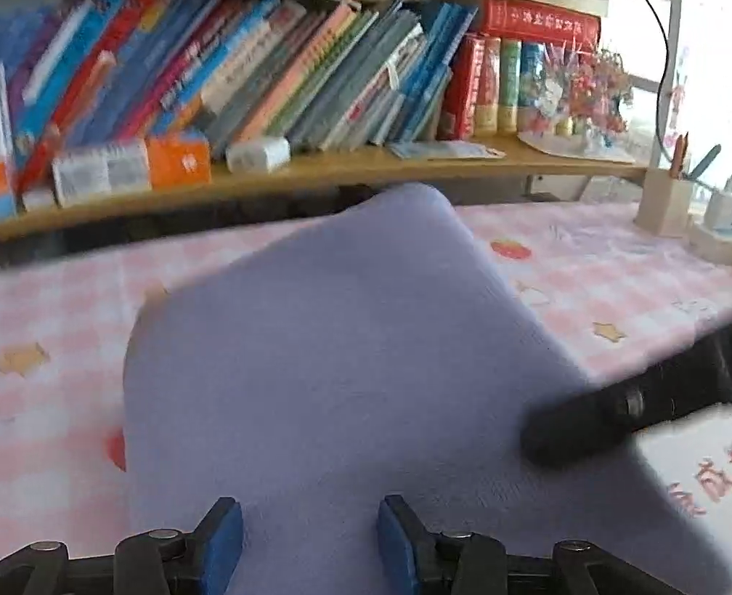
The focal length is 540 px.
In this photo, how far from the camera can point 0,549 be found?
17.9 centimetres

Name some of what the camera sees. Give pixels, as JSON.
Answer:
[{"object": "soft lavender fleece garment", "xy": [348, 373]}]

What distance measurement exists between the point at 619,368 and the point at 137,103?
480 millimetres

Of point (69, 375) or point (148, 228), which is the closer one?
point (69, 375)

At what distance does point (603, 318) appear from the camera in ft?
1.278

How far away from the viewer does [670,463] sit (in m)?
0.256

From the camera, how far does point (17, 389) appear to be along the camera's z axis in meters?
0.275

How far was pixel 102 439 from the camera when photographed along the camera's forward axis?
24.6 cm

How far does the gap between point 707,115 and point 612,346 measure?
1.975 ft

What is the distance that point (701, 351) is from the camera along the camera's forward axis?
3.57 inches

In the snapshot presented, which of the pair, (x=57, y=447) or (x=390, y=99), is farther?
(x=390, y=99)

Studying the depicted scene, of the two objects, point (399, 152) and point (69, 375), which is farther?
point (399, 152)

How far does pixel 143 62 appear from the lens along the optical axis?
18.34 inches

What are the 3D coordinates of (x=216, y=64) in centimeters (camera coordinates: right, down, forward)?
(-14.1, -23.7, 49.4)

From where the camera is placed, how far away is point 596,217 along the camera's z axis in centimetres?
60.2

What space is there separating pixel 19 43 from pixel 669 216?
713 millimetres

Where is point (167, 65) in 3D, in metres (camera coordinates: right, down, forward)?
(-0.187, -0.235, 0.476)

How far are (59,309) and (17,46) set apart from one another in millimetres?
280
